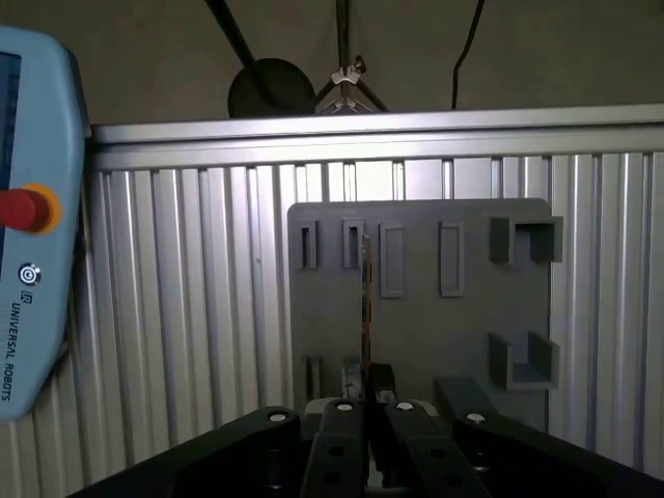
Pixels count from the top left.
Compute the norm of the vector from the red button at 23,208 to the pale blue teach pendant at 35,259.
44 mm

Depth reading at the gray fixture plate at 414,331?
331 mm

Which lies at a shorter distance from the camera: the red button at 23,208 or the ribbed aluminium worktop at 188,311?
The red button

In this picture, how far from the camera is the surface at 227,88?
1189 mm

Can you measure the surface at 105,198 to the gray fixture plate at 414,331?
276 mm

The surface at 59,394 and the surface at 57,198: which is further from the camera?
The surface at 59,394

